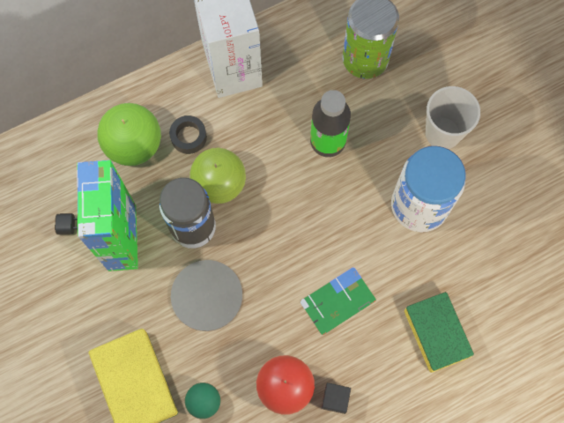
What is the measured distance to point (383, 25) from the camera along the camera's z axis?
1099mm

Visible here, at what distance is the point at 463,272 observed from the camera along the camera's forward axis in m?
1.130

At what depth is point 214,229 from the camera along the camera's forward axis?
44.67 inches

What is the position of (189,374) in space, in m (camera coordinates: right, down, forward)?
(-0.117, 0.207, 1.092)

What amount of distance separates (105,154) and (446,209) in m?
0.450

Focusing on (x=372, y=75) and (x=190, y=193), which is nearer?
(x=190, y=193)

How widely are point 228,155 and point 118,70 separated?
63.3 cm

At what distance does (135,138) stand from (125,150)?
0.020 meters

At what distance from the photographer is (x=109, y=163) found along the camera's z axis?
98.7 centimetres

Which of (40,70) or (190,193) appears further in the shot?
(40,70)

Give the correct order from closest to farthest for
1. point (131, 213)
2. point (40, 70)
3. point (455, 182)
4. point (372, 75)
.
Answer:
point (455, 182) → point (131, 213) → point (372, 75) → point (40, 70)

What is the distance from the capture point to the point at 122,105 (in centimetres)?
112.8

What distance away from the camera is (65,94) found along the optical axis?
64.63 inches

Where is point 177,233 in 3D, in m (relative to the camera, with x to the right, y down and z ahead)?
(-0.131, 0.028, 1.075)

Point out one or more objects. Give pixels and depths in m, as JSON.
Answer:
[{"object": "jar", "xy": [188, 212], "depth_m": 1.025}, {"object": "can", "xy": [369, 37], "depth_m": 1.096}]

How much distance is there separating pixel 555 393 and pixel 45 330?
2.157ft

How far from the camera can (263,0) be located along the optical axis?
1.692 meters

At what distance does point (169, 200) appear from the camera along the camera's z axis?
3.378 ft
